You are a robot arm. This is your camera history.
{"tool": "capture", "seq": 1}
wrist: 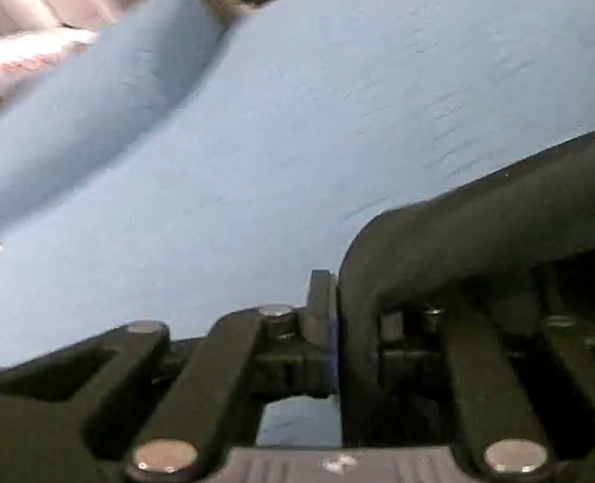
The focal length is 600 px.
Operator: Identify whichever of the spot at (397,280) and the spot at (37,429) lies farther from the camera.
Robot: The spot at (397,280).
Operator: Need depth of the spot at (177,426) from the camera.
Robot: Approx. 7.1 cm.
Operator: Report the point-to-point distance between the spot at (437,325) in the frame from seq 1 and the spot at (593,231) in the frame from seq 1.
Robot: Approx. 3.3 cm.
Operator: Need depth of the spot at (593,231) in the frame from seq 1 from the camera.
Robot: Approx. 9.7 cm.
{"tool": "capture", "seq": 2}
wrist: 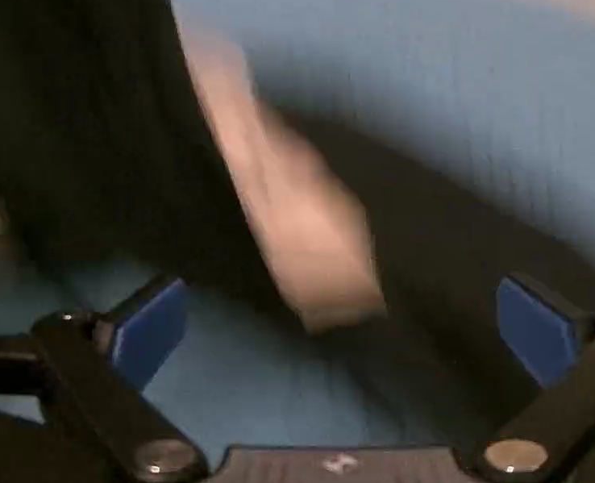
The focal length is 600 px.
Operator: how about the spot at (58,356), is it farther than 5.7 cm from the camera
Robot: Yes.
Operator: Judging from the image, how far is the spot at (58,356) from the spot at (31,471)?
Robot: Approx. 3.0 cm.
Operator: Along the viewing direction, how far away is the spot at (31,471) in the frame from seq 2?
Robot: Approx. 5.8 cm.
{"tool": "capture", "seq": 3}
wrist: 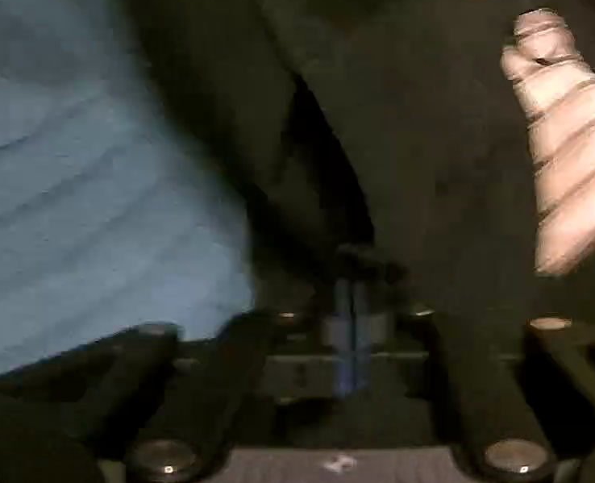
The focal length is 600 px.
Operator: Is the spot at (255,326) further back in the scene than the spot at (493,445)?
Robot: Yes.
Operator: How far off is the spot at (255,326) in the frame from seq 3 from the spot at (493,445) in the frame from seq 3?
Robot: Approx. 4.4 cm.
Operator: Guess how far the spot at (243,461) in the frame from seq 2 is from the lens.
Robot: Approx. 6.5 cm.
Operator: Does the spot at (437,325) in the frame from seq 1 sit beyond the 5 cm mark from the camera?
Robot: Yes.
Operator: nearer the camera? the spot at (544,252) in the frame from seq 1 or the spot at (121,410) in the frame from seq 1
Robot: The spot at (121,410) in the frame from seq 1.
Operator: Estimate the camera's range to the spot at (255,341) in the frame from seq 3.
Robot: Approx. 8.9 cm.
